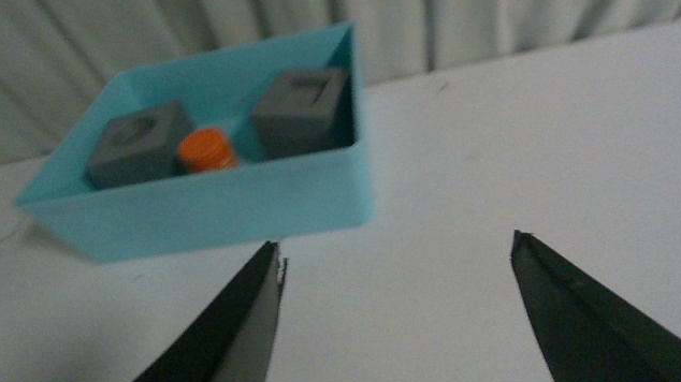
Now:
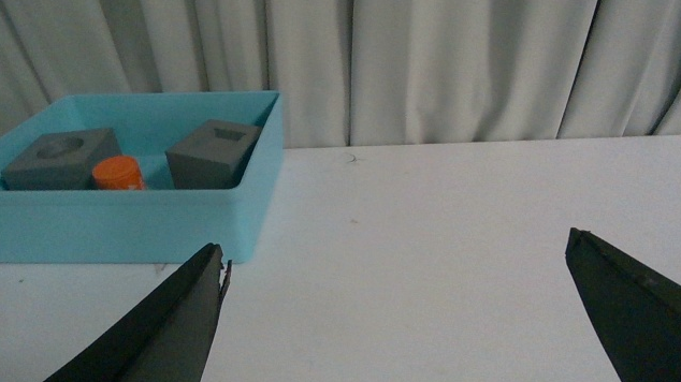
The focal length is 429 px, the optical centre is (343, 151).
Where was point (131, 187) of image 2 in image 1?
[225, 162]
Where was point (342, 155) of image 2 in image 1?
[431, 82]
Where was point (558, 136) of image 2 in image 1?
[676, 16]
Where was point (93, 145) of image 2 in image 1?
[169, 122]
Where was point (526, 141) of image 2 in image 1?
[641, 28]
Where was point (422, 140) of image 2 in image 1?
[515, 47]
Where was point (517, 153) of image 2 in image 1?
[633, 45]
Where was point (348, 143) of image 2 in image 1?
[431, 66]
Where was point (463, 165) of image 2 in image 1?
[573, 70]
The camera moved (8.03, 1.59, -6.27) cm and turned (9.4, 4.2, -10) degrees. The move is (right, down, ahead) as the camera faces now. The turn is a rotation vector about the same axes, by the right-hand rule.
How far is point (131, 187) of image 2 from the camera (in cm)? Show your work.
Match in image 1: (225, 162)
Lens distortion: small
With the camera's turn undone = (225, 162) rotated by (-9.4, -4.2, 10) degrees = (182, 210)
Shift in x = 182 - 131 = 51 px
Pixels from centre = 182 - 343 = -161 px
Depth = (focal length * move right - pixels from centre * move ahead) / shift = (429 * 8.03 - (-161) * (-6.27)) / 51 = (3444.87 - 1009.47) / 51 = 2435.4 / 51 = 47.8 cm
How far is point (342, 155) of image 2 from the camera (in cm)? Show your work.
Match in image 1: (431, 82)
Lens distortion: small
With the camera's turn undone = (431, 82) rotated by (-9.4, -4.2, 10) degrees = (402, 166)
Shift in x = 402 - 342 = 60 px
Pixels from centre = 402 - 343 = 59 px
Depth = (focal length * move right - pixels from centre * move ahead) / shift = (429 * 8.03 - 59 * (-6.27)) / 60 = (3444.87 - (-369.93)) / 60 = 3814.8 / 60 = 63.6 cm
